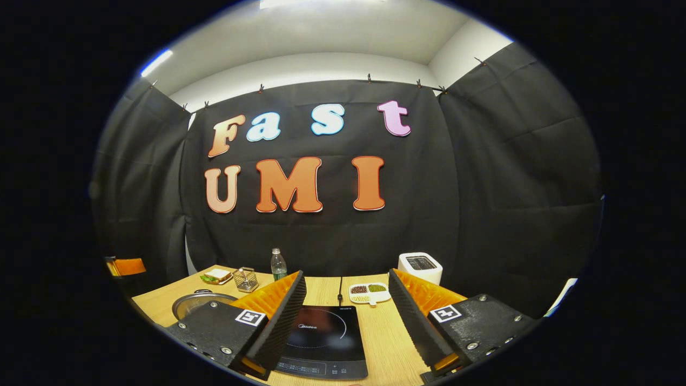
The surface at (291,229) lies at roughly eight hundred fifty-five millimetres from the camera.
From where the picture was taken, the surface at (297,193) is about eight hundred seventy-one millimetres away.
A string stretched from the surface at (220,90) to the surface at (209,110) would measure four hundred thirty-two millimetres.
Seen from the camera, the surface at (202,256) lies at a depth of seven hundred thirty-two millimetres.
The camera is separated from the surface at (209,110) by nine hundred seventy-three millimetres.
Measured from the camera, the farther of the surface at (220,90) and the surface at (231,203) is the surface at (220,90).
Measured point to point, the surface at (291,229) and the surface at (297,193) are two hundred seventeen millimetres apart.
